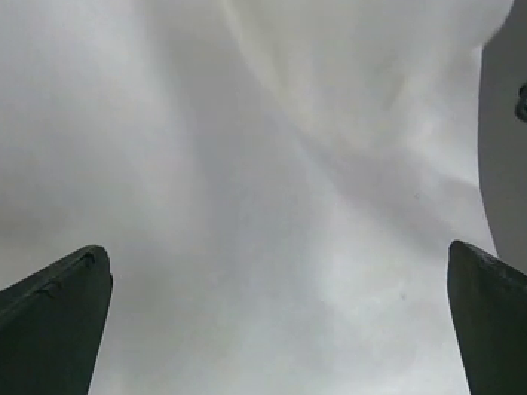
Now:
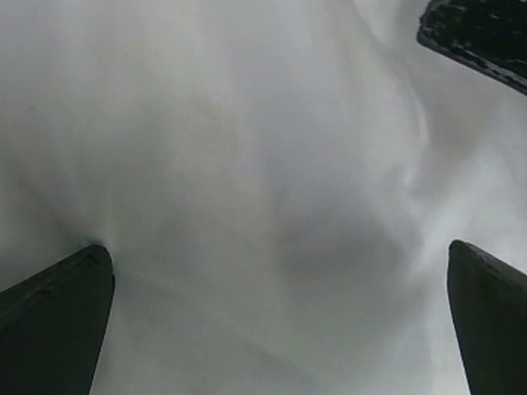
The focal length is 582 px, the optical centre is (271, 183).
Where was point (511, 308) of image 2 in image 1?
on the gripper
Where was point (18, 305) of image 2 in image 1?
on the gripper
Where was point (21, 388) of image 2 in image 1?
on the gripper
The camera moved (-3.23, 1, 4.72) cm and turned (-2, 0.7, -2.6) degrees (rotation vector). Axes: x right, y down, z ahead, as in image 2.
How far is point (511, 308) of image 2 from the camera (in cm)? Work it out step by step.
In image 1: it moves with the camera, so can't triangulate
Depth ≈ 10.6 cm
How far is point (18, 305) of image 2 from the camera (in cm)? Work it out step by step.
In image 1: it moves with the camera, so can't triangulate
Depth ≈ 10.0 cm
